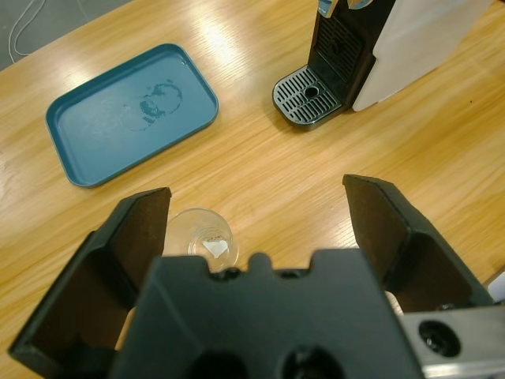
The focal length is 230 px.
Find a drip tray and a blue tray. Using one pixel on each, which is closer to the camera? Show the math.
Drip tray: pixel (302, 98), depth ≈ 32.6 cm
Blue tray: pixel (155, 99), depth ≈ 36.1 cm
Comparison: 32.6 < 36.1
Answer: drip tray
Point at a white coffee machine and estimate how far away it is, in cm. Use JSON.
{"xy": [372, 46], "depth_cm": 23.2}
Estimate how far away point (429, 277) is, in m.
0.072
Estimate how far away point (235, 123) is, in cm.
35.0
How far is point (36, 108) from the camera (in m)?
0.369
